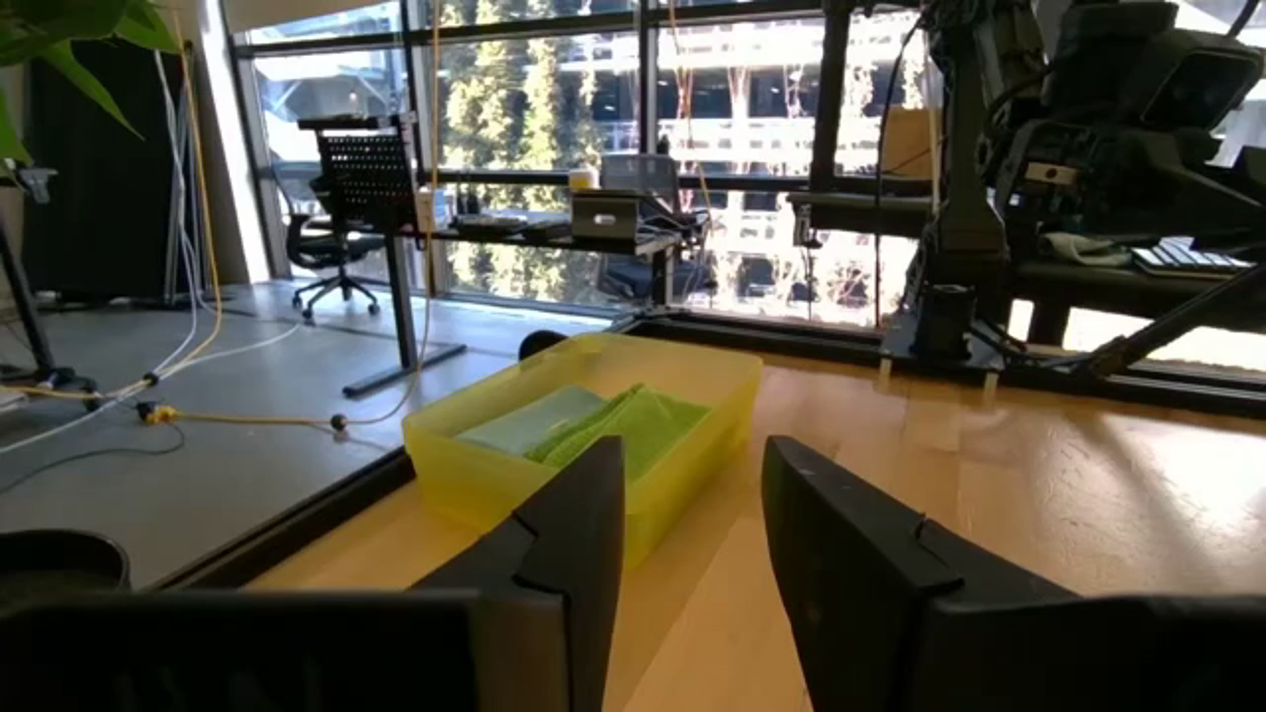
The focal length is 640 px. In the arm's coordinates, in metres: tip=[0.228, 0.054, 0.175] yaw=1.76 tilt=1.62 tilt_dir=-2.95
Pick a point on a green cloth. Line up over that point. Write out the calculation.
Green cloth: pixel (511, 434)
Where the gripper would land: below the image
Offset right in the image ≈ -0.104 m
Offset up in the image ≈ 0.361 m
Image right, in the arm's axes = (cos(yaw), sin(yaw)) = (cos(1.76), sin(1.76)) = (-0.188, 0.982)
Image up, in the arm's axes = (-sin(yaw), cos(yaw)) = (-0.982, -0.188)
Move = offset right × image right + offset up × image up = -0.104 × (-0.188, 0.982) + 0.361 × (-0.982, -0.188) = (-0.335, -0.170) m
New position = tip + move = (0.228, 0.054) + (-0.335, -0.170) = (-0.107, -0.116) m
Distance to move = √((-0.335)² + (-0.170)²) = 0.376 m
Lined up to begin with (within 0.02 m)? 0.376 ≥ 0.02, so no
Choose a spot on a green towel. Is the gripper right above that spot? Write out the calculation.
Green towel: pixel (643, 416)
Where the gripper would land: below the image
Offset right in the image ≈ -0.002 m
Offset up in the image ≈ 0.373 m
Image right, in the arm's axes = (cos(yaw), sin(yaw)) = (cos(1.76), sin(1.76)) = (-0.188, 0.982)
Image up, in the arm's axes = (-sin(yaw), cos(yaw)) = (-0.982, -0.188)
Move = offset right × image right + offset up × image up = -0.002 × (-0.188, 0.982) + 0.373 × (-0.982, -0.188) = (-0.366, -0.072) m
New position = tip + move = (0.228, 0.054) + (-0.366, -0.072) = (-0.138, -0.018) m
Distance to move = √((-0.366)² + (-0.072)²) = 0.373 m
Lined up (within 0.02 m)? 0.373 ≥ 0.02, so no
